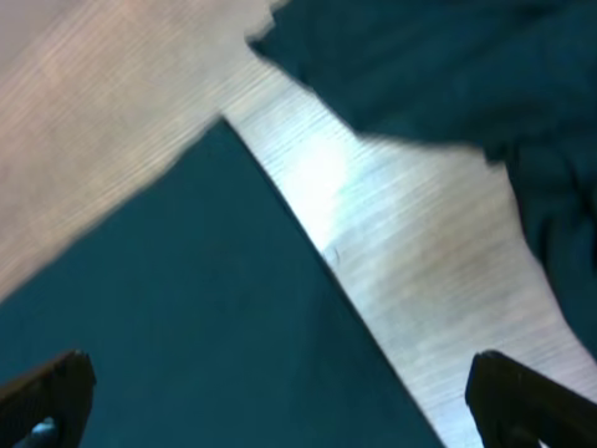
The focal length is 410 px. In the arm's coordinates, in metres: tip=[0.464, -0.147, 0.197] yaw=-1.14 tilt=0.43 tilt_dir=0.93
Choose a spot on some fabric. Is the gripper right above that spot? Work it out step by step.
Fabric: pixel (536, 79)
Spot straight below the gripper: (341, 257)
Gap right in the picture ≈ 0.118 m
Gap up in the picture ≈ 0.114 m
Picture right, in the arm's axes = (cos(yaw), sin(yaw)) = (cos(-1.14), sin(-1.14)) = (0.418, -0.909)
Picture up, in the arm's axes = (-sin(yaw), cos(yaw)) = (0.909, 0.418)
Move = gap right × picture right + gap up × picture up = 0.118 × (0.418, -0.909) + 0.114 × (0.909, 0.418) = (0.153, -0.060) m
New position = tip + move = (0.464, -0.147) + (0.153, -0.060) = (0.617, -0.207) m
Length of the move = √(0.153² + (-0.060)²) = 0.164 m
Lined up (within 0.02 m)? 0.164 ≥ 0.02, so no
